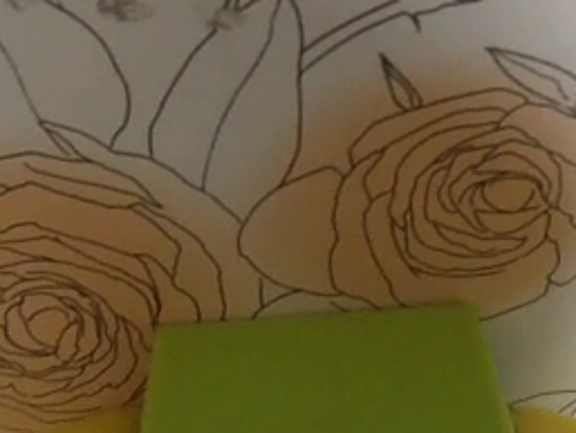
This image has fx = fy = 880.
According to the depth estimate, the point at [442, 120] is 3.0 inches from the camera.
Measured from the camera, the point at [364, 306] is 3.4 inches away.
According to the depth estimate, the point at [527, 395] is 3.7 inches from the camera.
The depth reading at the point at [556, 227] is 3.2 inches.
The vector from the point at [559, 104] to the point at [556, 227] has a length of 0.5 inches.
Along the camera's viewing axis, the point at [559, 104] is 2.9 inches out.
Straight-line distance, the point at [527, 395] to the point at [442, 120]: 1.4 inches.
